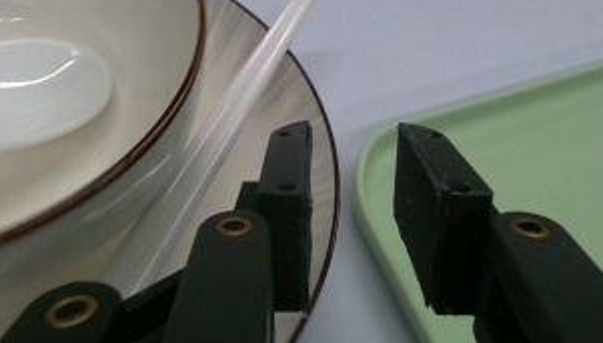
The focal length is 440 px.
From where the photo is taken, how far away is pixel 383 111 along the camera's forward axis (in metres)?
0.200

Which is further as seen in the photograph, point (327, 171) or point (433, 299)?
point (327, 171)

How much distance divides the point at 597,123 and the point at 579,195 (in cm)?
5.5

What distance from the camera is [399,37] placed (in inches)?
8.94

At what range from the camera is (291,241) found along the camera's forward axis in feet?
0.247

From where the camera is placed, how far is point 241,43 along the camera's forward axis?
0.167 m

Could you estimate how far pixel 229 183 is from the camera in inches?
6.24

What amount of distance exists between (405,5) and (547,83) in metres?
0.087

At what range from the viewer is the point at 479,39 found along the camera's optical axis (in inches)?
9.59

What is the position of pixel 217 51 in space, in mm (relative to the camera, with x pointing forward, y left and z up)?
(170, 33, 47)

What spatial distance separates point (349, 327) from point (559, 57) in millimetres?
212

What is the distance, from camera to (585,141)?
218 millimetres

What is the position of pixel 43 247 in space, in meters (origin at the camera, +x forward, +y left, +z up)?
(0.090, 0.053, -0.015)

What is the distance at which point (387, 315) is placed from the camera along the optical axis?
0.513 feet

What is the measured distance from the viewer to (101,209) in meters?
0.090

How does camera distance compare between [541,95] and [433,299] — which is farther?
[541,95]

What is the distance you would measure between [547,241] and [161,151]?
0.077 m

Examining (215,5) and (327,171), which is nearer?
(327,171)

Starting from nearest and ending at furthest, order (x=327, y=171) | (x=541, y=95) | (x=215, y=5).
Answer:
1. (x=327, y=171)
2. (x=215, y=5)
3. (x=541, y=95)

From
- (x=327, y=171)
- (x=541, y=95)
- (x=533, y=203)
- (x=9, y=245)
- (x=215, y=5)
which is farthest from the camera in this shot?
(x=541, y=95)

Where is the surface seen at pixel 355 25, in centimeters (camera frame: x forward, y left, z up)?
(22.3, -2.8, 7.6)

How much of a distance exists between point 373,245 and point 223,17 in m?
0.104
